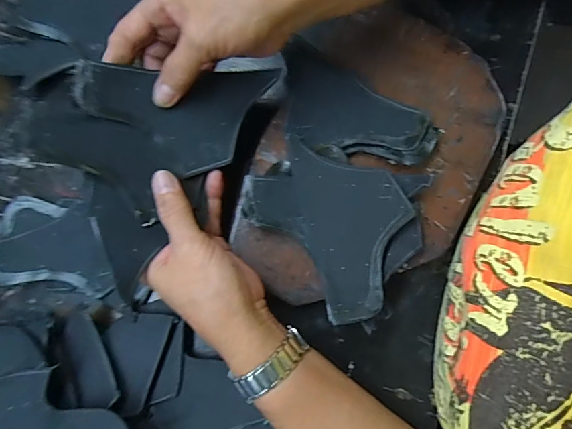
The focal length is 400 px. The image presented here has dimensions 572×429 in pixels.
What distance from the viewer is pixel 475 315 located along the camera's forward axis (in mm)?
237

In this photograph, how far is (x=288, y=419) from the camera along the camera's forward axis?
25.1 cm

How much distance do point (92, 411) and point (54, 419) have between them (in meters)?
0.024

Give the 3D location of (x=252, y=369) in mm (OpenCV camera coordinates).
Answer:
(-21, 98, 250)

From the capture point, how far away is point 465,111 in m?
0.335

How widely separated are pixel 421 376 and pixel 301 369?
0.116 m

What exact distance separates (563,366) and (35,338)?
12.99 inches

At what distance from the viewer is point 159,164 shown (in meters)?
0.282

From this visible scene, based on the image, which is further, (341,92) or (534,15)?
(534,15)

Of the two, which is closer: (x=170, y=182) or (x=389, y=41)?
(x=170, y=182)

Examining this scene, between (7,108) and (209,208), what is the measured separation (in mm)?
231

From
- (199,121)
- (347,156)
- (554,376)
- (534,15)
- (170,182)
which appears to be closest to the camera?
(554,376)

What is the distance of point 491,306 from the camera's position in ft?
0.747

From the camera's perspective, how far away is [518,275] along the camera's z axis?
22.2 cm

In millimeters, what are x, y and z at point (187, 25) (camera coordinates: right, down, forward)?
(-62, -119, 250)

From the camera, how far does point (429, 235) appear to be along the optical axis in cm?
31.7

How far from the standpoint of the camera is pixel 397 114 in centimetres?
32.5

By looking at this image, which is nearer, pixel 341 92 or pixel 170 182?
pixel 170 182

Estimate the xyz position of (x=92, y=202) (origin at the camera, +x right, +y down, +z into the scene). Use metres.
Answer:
(-0.125, -0.008, 0.257)

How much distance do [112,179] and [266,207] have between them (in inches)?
4.37

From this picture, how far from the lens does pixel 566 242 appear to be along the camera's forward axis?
0.642 feet

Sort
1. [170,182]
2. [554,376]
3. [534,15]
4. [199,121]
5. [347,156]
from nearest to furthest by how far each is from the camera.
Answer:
1. [554,376]
2. [170,182]
3. [199,121]
4. [347,156]
5. [534,15]

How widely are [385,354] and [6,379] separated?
0.922 ft
